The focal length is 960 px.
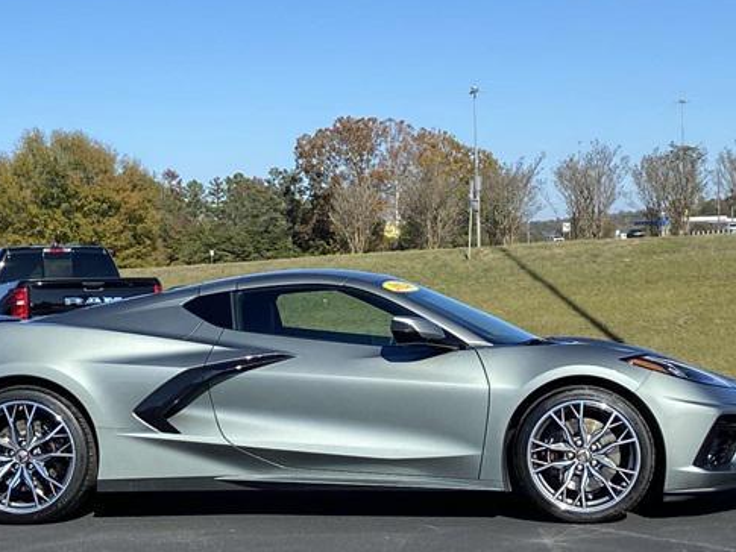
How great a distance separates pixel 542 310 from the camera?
21.4 m

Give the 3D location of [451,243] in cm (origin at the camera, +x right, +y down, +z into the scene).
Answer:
(420, -165, 4887)

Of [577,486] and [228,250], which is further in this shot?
[228,250]

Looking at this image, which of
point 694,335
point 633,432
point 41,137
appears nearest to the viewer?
point 633,432

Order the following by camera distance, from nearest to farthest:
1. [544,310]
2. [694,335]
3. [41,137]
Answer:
[694,335] → [544,310] → [41,137]

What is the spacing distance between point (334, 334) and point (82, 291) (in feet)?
18.5

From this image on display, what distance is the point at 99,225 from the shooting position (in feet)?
193

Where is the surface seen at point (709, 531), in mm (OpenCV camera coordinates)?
(1735, 1301, 5000)

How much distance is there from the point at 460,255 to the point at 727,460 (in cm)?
2477

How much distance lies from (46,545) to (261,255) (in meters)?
62.2

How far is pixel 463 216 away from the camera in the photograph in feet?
161

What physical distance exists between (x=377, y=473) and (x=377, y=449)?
129 mm

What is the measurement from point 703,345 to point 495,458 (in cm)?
1196

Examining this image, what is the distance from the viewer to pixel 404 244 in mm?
50701

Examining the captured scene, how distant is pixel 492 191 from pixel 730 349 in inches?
1106

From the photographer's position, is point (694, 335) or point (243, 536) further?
point (694, 335)

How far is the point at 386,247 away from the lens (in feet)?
187

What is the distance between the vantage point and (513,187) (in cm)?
4195

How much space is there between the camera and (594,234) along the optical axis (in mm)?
39050

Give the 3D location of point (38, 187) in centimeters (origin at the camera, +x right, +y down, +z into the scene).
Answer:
(-2033, -549, 5873)

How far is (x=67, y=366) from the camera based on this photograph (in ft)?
17.1

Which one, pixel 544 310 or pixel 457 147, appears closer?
pixel 544 310

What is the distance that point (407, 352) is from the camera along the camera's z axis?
5.20 metres
